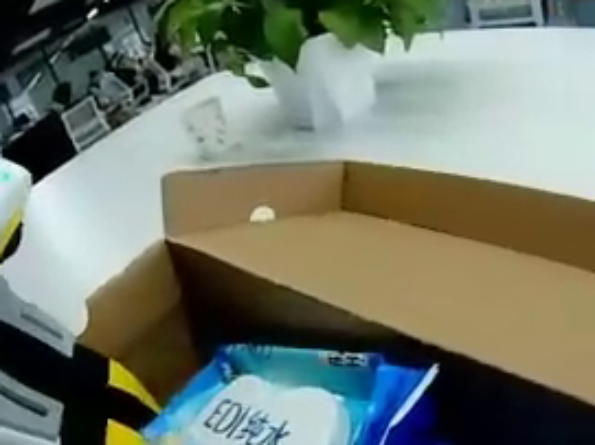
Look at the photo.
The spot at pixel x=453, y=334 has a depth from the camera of 13.7 cm.
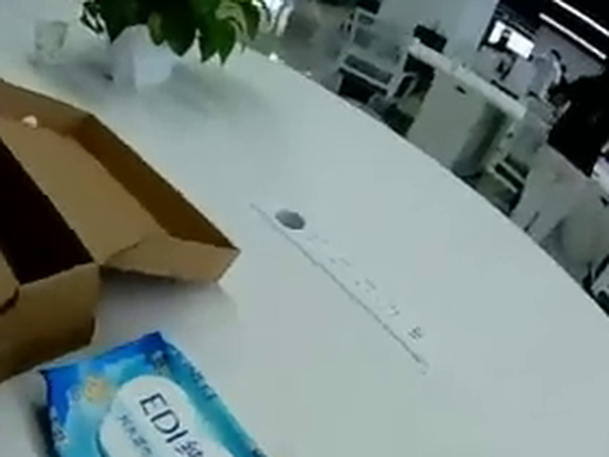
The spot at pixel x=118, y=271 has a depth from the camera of 40.7 cm.
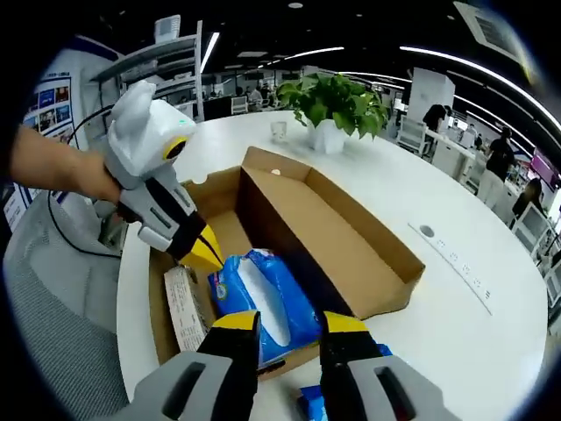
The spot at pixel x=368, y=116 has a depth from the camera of 46.6 cm.
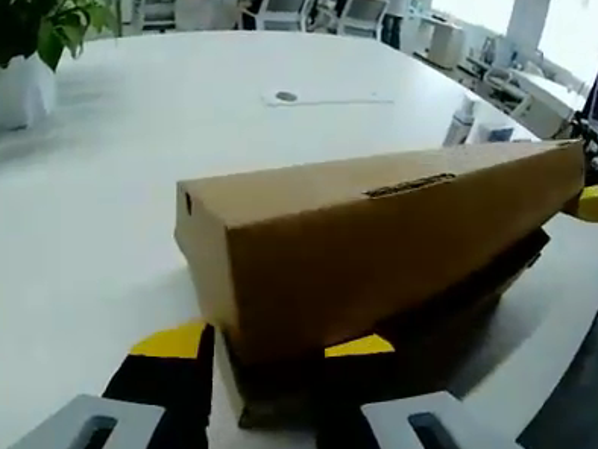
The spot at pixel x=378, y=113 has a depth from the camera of 57.0 cm.
